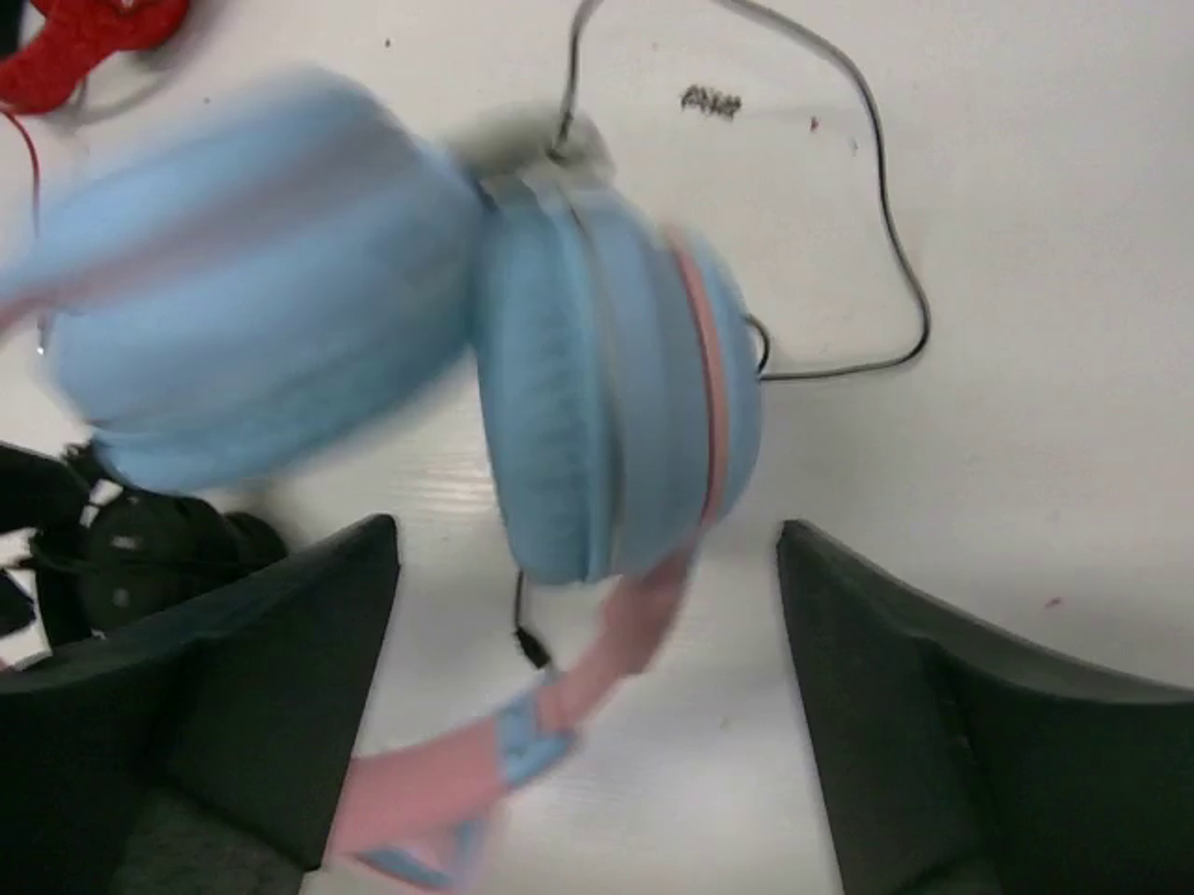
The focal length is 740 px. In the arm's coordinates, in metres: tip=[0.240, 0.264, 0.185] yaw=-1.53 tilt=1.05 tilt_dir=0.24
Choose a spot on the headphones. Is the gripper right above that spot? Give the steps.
Headphones: at (81, 32)
Spot straight below the gripper: (735, 544)
Error right in the image ≈ -0.339 m
Error up in the image ≈ 0.275 m
Image right, in the arm's axes = (cos(yaw), sin(yaw)) = (cos(-1.53), sin(-1.53)) = (0.041, -0.999)
Image up, in the arm's axes = (-sin(yaw), cos(yaw)) = (0.999, 0.041)
Move = error right × image right + error up × image up = -0.339 × (0.041, -0.999) + 0.275 × (0.999, 0.041) = (0.261, 0.350) m
New position = tip + move = (0.240, 0.264) + (0.261, 0.350) = (0.501, 0.614) m
Length of the move = √(0.261² + 0.350²) = 0.437 m
Lined up (within 0.02 m)? 0.437 ≥ 0.02, so no
